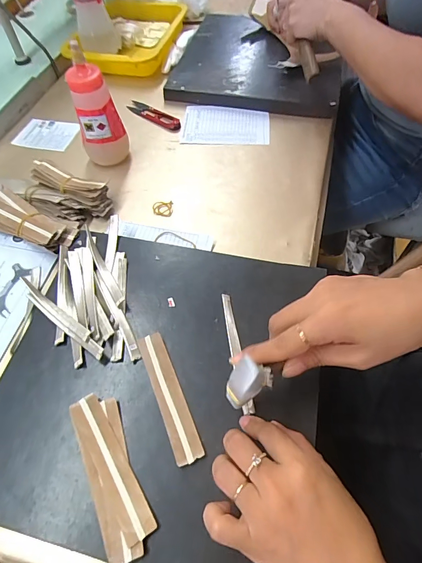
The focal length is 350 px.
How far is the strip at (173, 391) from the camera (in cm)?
32.5
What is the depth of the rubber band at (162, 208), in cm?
48.5
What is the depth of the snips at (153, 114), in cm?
60.1
